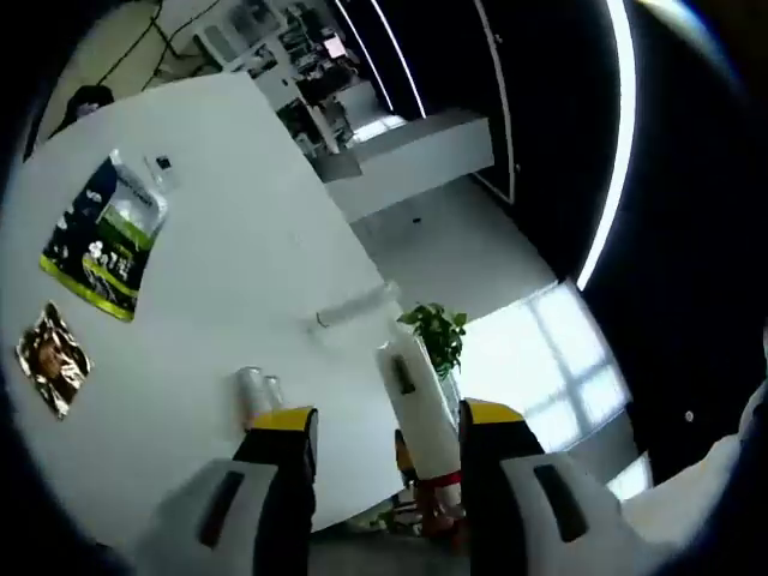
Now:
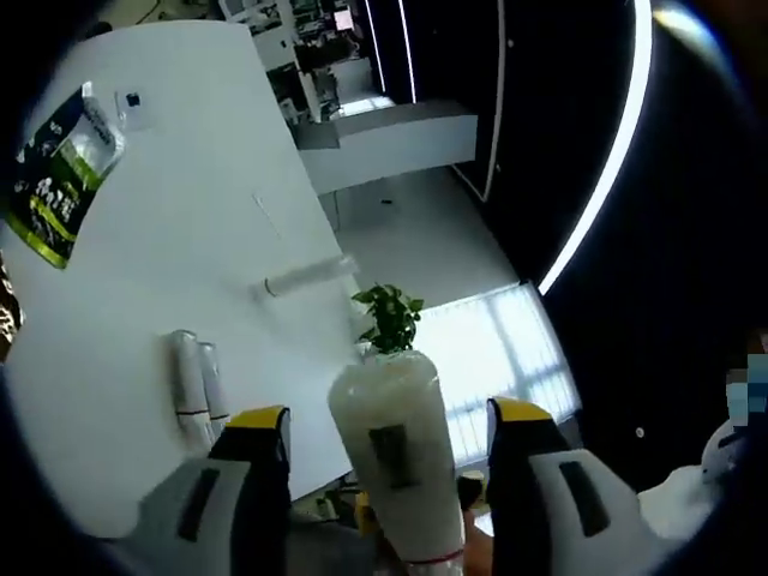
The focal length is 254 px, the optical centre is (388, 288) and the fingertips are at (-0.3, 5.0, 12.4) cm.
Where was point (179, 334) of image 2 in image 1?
[245, 371]
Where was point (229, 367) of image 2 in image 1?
[292, 397]
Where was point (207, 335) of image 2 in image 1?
[270, 369]
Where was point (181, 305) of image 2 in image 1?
[241, 344]
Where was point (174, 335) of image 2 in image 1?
[241, 372]
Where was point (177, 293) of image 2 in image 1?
[238, 334]
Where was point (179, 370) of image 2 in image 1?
[249, 404]
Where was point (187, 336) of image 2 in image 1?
[253, 371]
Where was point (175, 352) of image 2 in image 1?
[244, 388]
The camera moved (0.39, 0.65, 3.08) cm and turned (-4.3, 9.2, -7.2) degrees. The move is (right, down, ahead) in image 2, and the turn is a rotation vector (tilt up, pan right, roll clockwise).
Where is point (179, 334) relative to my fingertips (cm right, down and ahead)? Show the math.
In image 1: (245, 371)
Lens distortion: too large to triangulate
Depth by eye ≈ 18.0 cm
Right of the camera ≈ -20.2 cm
Down from the camera ≈ 4.4 cm
Offset = (right, down, depth) − fingertips = (-20.2, 4.4, 18.0) − (-0.3, 5.0, 12.4) = (-19.9, -0.6, 5.6) cm
Between the fingers? no
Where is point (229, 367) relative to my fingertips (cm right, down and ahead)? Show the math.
In image 1: (292, 397)
Lens distortion: too large to triangulate
Depth by eye ≈ 27.6 cm
Right of the camera ≈ -21.0 cm
Down from the camera ≈ 10.5 cm
Offset = (right, down, depth) − fingertips = (-21.0, 10.5, 27.6) − (-0.3, 5.0, 12.4) = (-20.7, 5.5, 15.2) cm
Between the fingers? no
